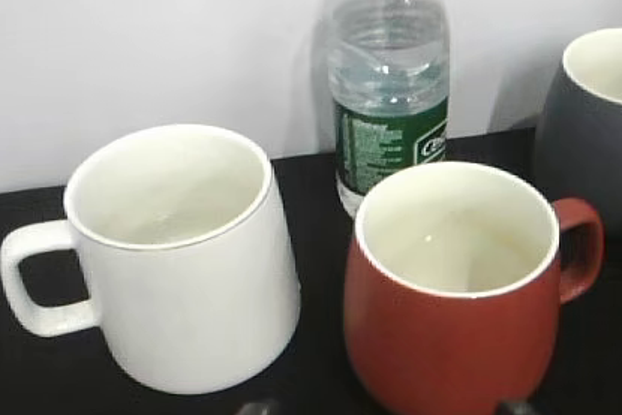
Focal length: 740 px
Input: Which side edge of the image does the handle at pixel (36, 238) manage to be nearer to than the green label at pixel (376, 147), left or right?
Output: Left.
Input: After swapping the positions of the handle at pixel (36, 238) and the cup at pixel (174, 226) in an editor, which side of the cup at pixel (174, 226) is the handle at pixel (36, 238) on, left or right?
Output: Right.
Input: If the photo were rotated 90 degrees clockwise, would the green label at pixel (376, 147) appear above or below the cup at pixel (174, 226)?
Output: Below.
